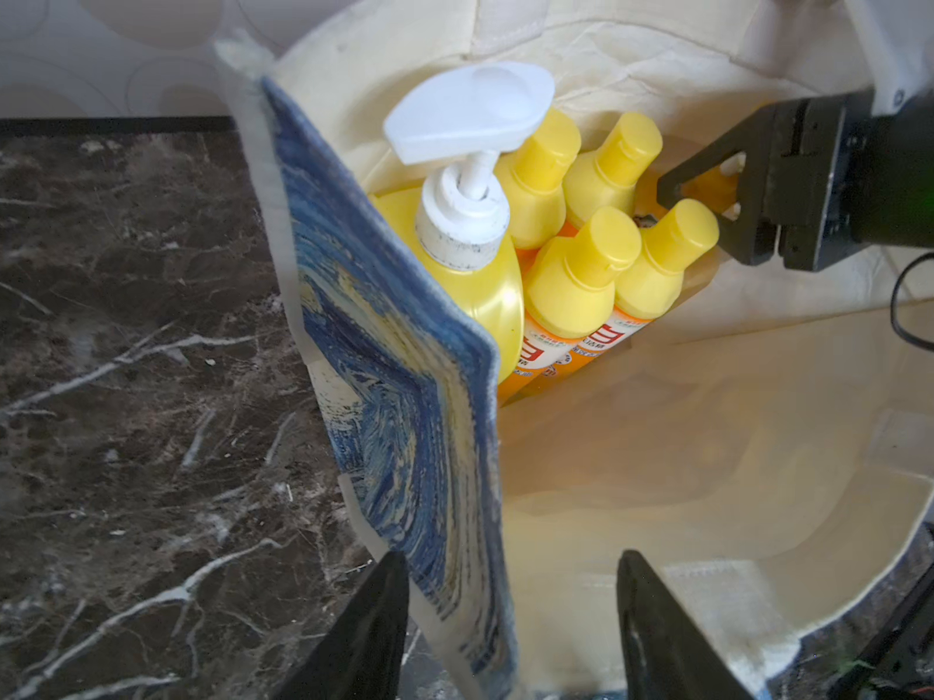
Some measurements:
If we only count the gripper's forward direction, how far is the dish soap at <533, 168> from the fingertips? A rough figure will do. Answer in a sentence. Along the tool axis, the dish soap at <533, 168> sits beyond the tool tip by 0.14m.
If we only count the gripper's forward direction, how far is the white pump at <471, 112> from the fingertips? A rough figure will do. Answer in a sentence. Along the tool axis, the white pump at <471, 112> sits beyond the tool tip by 0.06m.
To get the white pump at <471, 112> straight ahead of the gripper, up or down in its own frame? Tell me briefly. The gripper should go up.
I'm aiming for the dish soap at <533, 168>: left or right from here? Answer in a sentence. To line up with the dish soap at <533, 168>, the gripper must shift right.
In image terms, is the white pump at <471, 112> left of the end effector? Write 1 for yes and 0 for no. 1
